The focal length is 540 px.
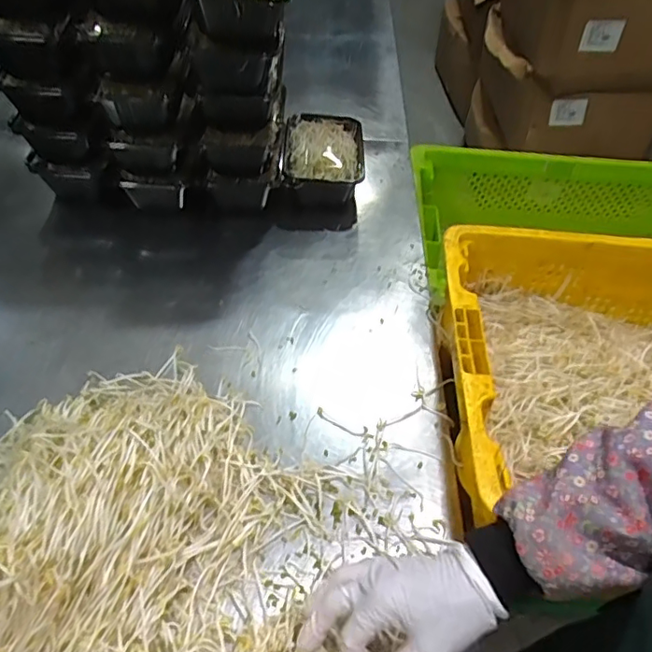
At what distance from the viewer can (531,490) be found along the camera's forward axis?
407 mm

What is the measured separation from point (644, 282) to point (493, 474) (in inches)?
17.62

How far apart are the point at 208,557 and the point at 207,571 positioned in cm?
1.3

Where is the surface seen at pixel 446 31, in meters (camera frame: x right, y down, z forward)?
(0.526, -1.291, 2.382)

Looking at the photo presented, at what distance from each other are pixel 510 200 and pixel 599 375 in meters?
0.569

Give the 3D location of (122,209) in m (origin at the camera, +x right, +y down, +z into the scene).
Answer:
(-0.307, -0.176, 0.821)

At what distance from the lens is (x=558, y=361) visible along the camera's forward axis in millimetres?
715

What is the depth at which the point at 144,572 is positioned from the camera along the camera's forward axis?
0.479 metres

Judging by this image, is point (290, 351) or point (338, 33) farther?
point (338, 33)

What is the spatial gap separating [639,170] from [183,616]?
1.137m

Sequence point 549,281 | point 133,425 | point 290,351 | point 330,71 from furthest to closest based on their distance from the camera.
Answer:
point 330,71
point 549,281
point 290,351
point 133,425

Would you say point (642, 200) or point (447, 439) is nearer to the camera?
point (447, 439)

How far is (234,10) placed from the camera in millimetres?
582

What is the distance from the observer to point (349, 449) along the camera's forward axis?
59.8 cm

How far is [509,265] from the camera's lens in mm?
768

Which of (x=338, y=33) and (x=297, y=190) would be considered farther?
(x=338, y=33)

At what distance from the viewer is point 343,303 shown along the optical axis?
734 mm

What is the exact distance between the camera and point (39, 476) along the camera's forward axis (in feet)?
1.591

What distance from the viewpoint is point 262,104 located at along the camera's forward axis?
2.279 ft

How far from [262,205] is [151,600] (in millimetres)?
554

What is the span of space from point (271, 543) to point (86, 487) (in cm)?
18.0

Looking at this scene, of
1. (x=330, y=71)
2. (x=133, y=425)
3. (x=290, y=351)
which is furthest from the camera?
(x=330, y=71)

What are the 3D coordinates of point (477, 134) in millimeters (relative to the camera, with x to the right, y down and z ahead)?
(580, -733, 2076)
